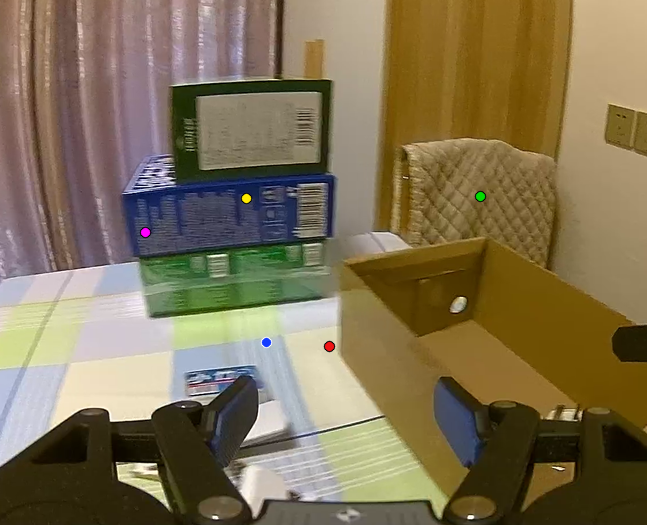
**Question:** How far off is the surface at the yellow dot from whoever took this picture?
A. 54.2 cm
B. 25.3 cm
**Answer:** A

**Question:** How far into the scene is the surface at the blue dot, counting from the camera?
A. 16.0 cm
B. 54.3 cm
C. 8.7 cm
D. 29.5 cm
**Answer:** B

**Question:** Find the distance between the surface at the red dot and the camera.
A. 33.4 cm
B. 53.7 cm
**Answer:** B

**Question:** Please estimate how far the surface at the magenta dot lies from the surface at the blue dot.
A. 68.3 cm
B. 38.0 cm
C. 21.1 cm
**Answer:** C

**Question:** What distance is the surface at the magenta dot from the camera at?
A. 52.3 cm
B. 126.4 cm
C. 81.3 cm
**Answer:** A

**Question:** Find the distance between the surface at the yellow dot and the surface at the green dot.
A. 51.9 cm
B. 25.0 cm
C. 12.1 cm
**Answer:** A

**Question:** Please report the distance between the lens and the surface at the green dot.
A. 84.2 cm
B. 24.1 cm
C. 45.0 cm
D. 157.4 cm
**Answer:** A

